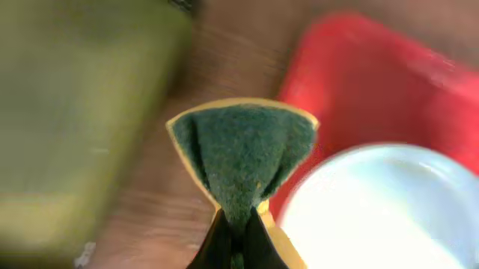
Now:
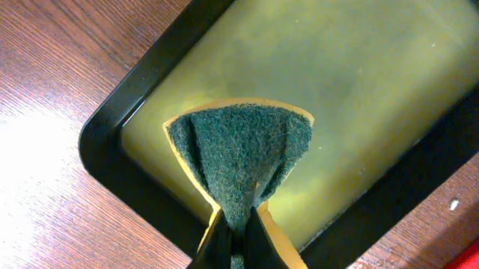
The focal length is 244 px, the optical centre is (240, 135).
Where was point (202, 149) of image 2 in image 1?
moved
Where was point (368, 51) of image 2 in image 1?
[86, 55]
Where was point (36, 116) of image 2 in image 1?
out of view
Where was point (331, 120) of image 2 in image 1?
[76, 121]
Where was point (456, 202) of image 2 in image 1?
hidden
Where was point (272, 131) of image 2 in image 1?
moved
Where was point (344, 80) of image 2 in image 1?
[74, 84]
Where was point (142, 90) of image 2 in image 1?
out of view
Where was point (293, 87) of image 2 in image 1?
[28, 104]
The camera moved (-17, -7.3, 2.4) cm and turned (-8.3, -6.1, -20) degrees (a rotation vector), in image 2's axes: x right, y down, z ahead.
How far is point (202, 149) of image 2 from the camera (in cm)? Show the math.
Match in image 1: it moved, so can't triangulate
Depth ≈ 9.0 cm
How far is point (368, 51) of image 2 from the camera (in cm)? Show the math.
Match in image 1: (86, 55)
Lens distortion: small
With the camera's turn undone = (86, 55) rotated by (8.3, 6.1, 20) degrees = (153, -26)
Parallax in x = 153 - 368 = -215 px
Pixels from centre = 153 - 240 = -87 px
Depth = (focal length × move right - pixels from centre × move ahead) / parallax = (244 × (-17) - (-87) × 2.4) / (-215) = (-4148 - (-208.8)) / (-215) = -3939.2 / (-215) = 18.3 cm
